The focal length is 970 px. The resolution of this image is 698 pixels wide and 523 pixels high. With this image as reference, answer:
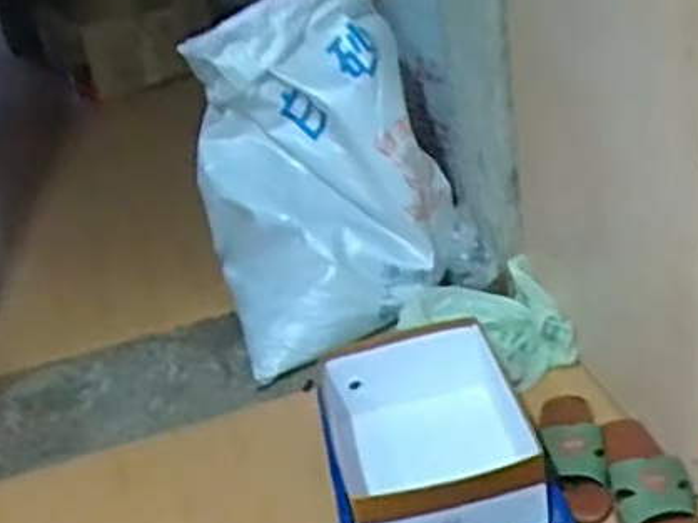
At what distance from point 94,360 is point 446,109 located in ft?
2.244

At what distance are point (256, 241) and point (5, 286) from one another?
606mm

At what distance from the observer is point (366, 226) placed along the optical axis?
1.409 m

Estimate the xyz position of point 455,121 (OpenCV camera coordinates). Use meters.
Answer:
(0.175, -0.230, 1.596)

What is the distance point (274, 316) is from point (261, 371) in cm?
8.0

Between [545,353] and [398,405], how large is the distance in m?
0.212

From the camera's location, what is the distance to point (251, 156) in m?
1.413

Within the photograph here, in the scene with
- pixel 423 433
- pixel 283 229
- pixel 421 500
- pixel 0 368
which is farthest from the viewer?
pixel 0 368

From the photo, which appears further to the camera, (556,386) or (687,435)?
(556,386)

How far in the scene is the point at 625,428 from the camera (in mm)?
1176

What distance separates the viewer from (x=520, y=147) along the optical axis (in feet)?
4.430

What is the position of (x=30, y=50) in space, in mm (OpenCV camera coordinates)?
(-746, -493, 2338)

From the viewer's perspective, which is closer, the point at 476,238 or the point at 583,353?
the point at 583,353

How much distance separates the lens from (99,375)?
137.6cm

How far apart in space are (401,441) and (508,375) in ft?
0.613

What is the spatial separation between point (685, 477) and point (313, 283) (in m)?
0.563

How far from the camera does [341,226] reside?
4.651 feet

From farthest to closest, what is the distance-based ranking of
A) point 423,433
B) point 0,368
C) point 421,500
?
1. point 0,368
2. point 423,433
3. point 421,500

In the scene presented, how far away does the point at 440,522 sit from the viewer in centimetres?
100.6

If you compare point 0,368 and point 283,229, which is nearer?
point 283,229

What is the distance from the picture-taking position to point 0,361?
147.8 centimetres

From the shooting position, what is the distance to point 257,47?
139.7 centimetres

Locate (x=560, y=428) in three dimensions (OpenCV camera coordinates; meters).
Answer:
(0.253, 0.200, 1.144)
